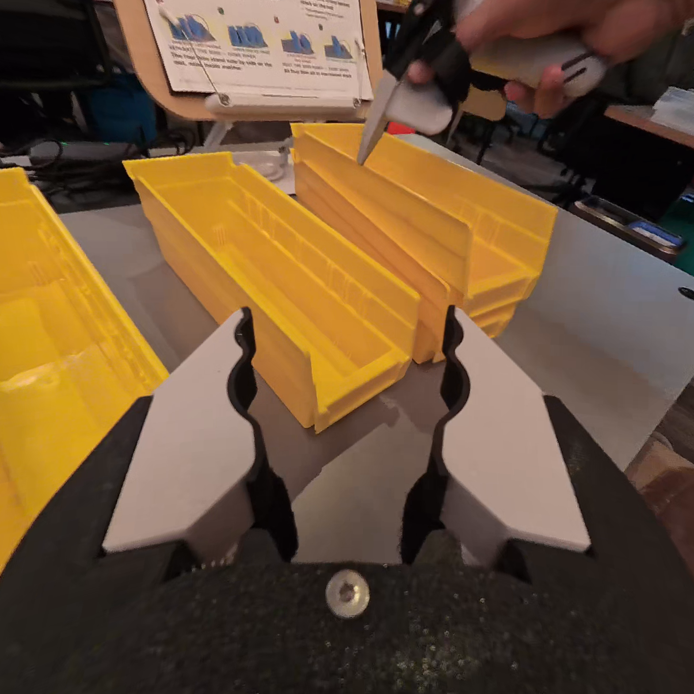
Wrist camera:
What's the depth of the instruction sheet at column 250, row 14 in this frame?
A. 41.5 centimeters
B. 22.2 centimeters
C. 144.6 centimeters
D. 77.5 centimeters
A
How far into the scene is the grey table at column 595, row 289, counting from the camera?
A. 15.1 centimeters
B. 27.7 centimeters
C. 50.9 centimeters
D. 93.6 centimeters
C
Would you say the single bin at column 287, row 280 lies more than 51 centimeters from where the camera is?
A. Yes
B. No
B
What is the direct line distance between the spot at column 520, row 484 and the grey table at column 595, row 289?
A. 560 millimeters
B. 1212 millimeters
A
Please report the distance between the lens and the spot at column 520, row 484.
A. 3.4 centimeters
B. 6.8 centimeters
B
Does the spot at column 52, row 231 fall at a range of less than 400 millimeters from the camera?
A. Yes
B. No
A
